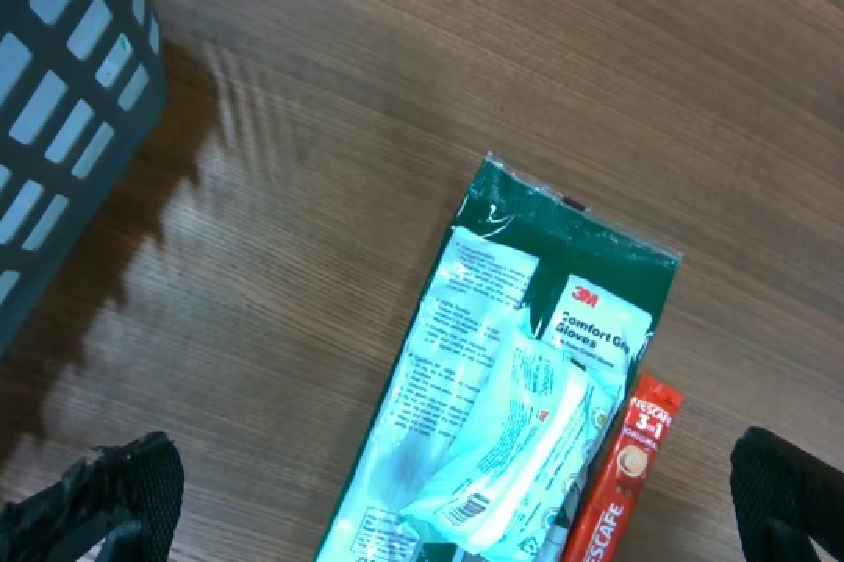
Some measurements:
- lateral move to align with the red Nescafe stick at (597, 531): 7 cm to the right
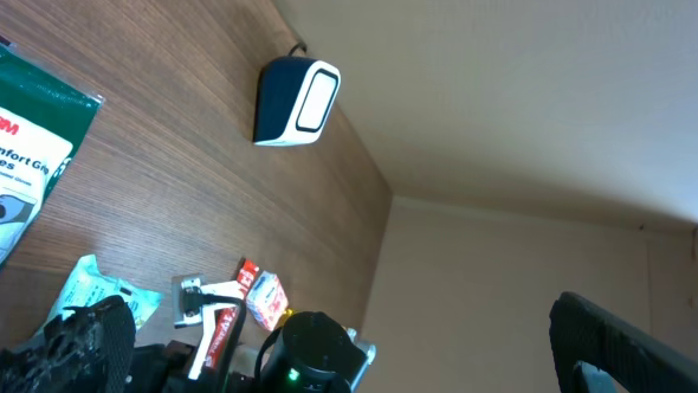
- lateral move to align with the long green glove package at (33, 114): 22 cm to the left
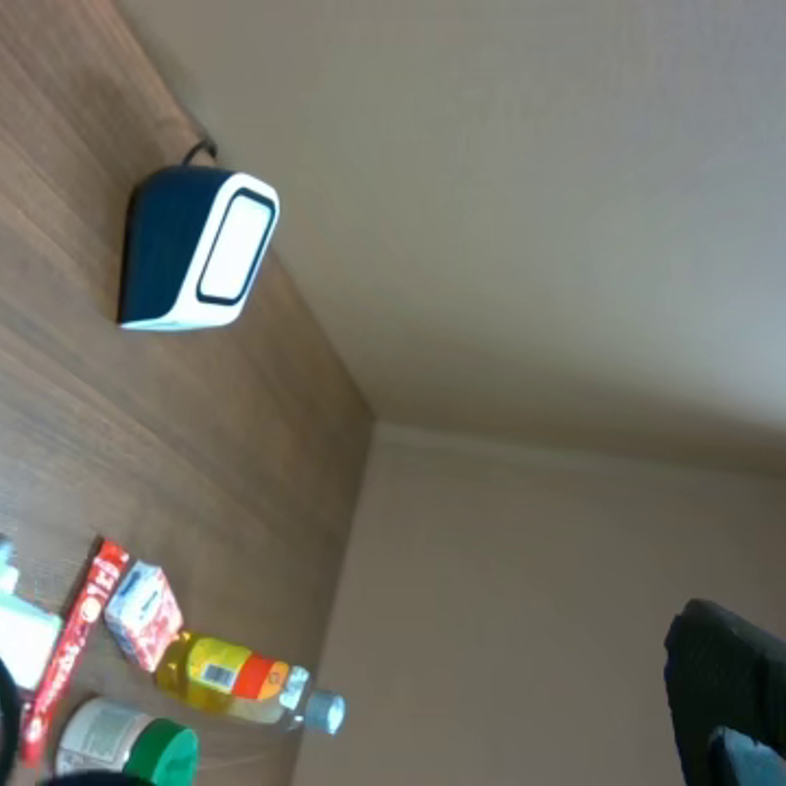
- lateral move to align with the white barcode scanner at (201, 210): 6 cm to the left
